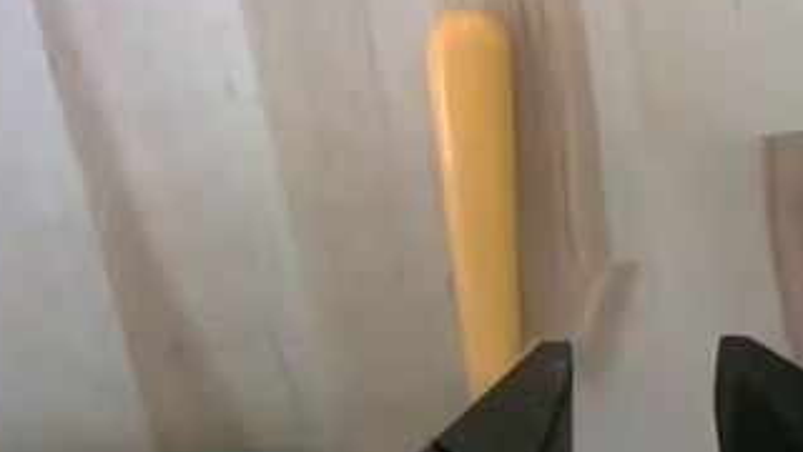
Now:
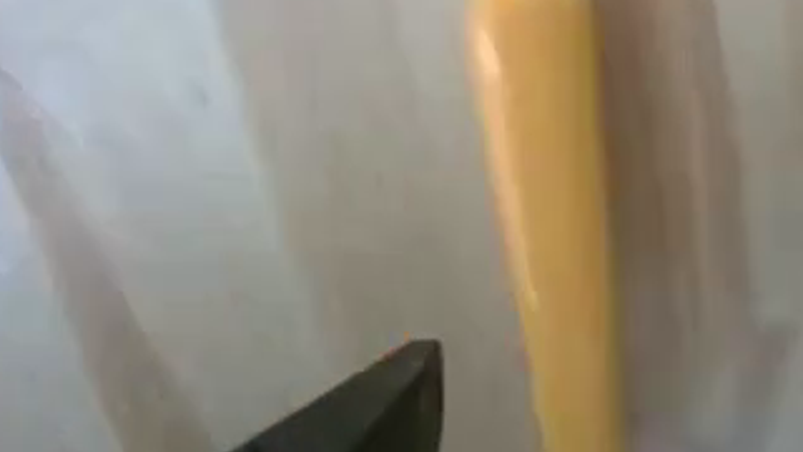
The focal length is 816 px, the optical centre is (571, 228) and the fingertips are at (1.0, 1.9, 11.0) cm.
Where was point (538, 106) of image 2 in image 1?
[472, 106]
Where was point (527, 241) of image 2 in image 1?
[461, 209]
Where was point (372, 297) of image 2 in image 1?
[342, 237]
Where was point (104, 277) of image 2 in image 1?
[136, 221]
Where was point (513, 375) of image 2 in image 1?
[439, 293]
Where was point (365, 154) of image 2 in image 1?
[345, 135]
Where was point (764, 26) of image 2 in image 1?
[618, 61]
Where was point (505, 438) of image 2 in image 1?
[430, 343]
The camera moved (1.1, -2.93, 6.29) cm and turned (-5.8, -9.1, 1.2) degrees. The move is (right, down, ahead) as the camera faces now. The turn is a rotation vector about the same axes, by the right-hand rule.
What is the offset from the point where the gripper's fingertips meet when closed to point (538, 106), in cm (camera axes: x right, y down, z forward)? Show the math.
Match in image 1: (472, 106)
Lens distortion: small
Corrected for the turn = (472, 106) rotated by (5.8, 9.1, -1.2) degrees = (598, 22)
Parallax in y = 22 − 106 = -84 px
Pixels from centre = 22 − 228 = -206 px
Depth = (focal length × move down − pixels from centre × move ahead) / parallax = (816 × (-2.93) − (-206) × 6.29) / (-84) = (-2390.88 − (-1295.74)) / (-84) = -1095.14 / (-84) = 13.0 cm
Right of the camera = (x − centre x) × depth / focal length = (538 − 571) × 13.0 / 816 = -0.5 cm
Down from the camera = (y − centre y) × depth / focal length = (106 − 228) × 13.0 / 816 = -1.9 cm
Offset = (right, down, depth) − fingertips = (-0.5, -1.9, 13.0) − (1.0, 1.9, 11.0) = (-1.5, -3.8, 2.0) cm
Between the fingers? no
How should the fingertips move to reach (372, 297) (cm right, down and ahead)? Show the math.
Match in image 1: (342, 237)
Lens distortion: small
Corrected for the turn = (342, 237) rotated by (5.8, 9.1, -1.2) degrees = (476, 158)
Parallax in y = 158 − 297 = -139 px
Pixels from centre = 158 − 228 = -70 px
Depth = (focal length × move down − pixels from centre × move ahead) / parallax = (816 × (-2.93) − (-70) × 6.29) / (-139) = (-2390.88 − (-440.3)) / (-139) = -1950.58 / (-139) = 14.0 cm
Right of the camera = (x − centre x) × depth / focal length = (372 − 571) × 14.0 / 816 = -3.4 cm
Down from the camera = (y − centre y) × depth / focal length = (297 − 228) × 14.0 / 816 = 1.2 cm
Offset = (right, down, depth) − fingertips = (-3.4, 1.2, 14.0) − (1.0, 1.9, 11.0) = (-4.4, -0.7, 3.0) cm
Between the fingers? no
